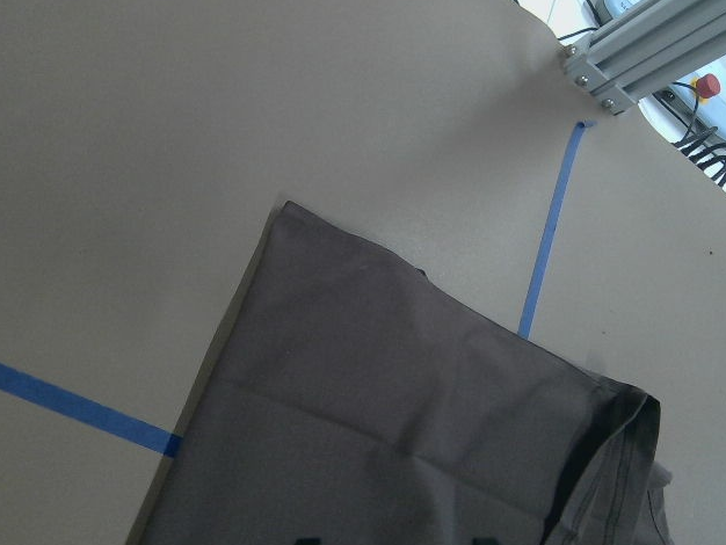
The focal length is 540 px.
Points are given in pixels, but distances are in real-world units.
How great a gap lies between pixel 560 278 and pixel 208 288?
0.26m

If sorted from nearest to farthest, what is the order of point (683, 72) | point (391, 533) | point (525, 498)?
point (391, 533)
point (525, 498)
point (683, 72)

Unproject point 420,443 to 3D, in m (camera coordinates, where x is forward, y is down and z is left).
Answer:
(0.322, 0.103, -0.034)

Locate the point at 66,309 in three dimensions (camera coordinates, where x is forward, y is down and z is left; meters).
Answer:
(0.251, 0.017, 0.138)

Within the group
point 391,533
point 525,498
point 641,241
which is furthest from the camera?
point 641,241

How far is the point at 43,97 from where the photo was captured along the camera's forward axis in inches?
10.42

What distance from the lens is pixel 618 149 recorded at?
1.544ft

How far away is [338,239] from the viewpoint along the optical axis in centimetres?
32.4

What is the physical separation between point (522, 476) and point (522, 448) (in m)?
0.02

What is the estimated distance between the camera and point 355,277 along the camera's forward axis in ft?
1.07

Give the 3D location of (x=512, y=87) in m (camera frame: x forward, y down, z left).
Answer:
(0.423, -0.144, -0.116)

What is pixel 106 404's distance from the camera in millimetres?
250

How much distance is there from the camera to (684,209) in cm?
50.0

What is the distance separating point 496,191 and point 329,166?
133 mm

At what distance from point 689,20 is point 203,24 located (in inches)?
12.76

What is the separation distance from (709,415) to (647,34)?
1.032ft

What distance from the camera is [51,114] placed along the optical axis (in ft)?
0.87

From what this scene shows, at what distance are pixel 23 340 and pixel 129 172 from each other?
3.75 inches

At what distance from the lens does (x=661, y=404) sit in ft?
1.42

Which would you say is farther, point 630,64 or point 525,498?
point 630,64

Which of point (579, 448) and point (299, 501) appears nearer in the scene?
point (299, 501)

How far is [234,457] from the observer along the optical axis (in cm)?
27.0

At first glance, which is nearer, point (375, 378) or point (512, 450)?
point (375, 378)
